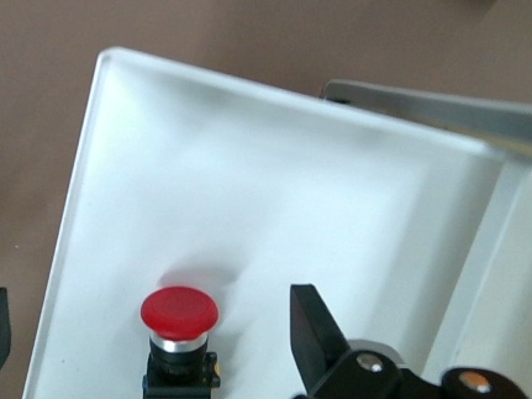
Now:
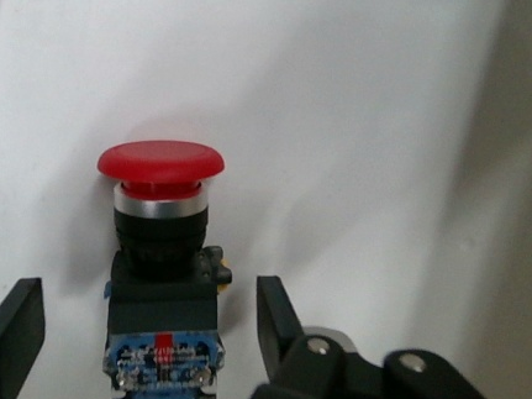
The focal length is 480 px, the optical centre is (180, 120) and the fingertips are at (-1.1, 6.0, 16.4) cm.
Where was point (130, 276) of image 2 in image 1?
[158, 379]
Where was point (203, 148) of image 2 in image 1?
[206, 302]
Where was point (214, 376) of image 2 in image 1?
out of view
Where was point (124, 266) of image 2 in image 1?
[155, 373]
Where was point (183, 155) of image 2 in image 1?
[193, 313]
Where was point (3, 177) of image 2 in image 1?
[79, 302]
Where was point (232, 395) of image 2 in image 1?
out of view
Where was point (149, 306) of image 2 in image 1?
out of view
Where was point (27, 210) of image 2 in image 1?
[94, 324]
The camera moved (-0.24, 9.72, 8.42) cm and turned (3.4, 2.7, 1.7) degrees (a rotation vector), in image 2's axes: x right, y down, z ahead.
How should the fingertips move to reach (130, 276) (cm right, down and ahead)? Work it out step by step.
In image 1: (158, 379)
Lens distortion: small
Without the rotation = (158, 379) rotated by (-3.4, -2.7, -1.7) degrees = (143, 419)
Shift in y = 419 - 276 = 143 px
Pixels from centre = 419 - 120 = 299 px
Depth = (focal length * move down - pixels from centre * move ahead) / shift = (480 * 9.72 - 299 * 8.42) / 143 = (4665.6 - 2517.58) / 143 = 2148.02 / 143 = 15.0 cm
Right of the camera = (x - centre x) * depth / focal length = (130 - 180) * 15.0 / 480 = -1.6 cm
Down from the camera = (y - centre y) * depth / focal length = (276 - 120) * 15.0 / 480 = 4.9 cm
From the fingertips = (right, down, depth) - fingertips = (-1.6, 4.9, 15.0) - (-1.1, 6.0, 16.4) = (-0.5, -1.1, -1.4) cm
Between the fingers? maybe
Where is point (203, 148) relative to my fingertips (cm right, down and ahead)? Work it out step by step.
In image 1: (206, 302)
Lens distortion: small
Without the rotation = (206, 302) rotated by (-3.4, -2.7, -1.7) degrees = (190, 334)
Shift in y = 334 - 148 = 186 px
Pixels from centre = 334 - 120 = 214 px
Depth = (focal length * move down - pixels from centre * move ahead) / shift = (480 * 9.72 - 214 * 8.42) / 186 = (4665.6 - 1801.88) / 186 = 2863.72 / 186 = 15.4 cm
Right of the camera = (x - centre x) * depth / focal length = (203 - 180) * 15.4 / 480 = 0.7 cm
Down from the camera = (y - centre y) * depth / focal length = (148 - 120) * 15.4 / 480 = 0.9 cm
From the fingertips = (right, down, depth) - fingertips = (0.7, 0.9, 15.4) - (-1.1, 6.0, 16.4) = (1.8, -5.1, -1.0) cm
Between the fingers? no
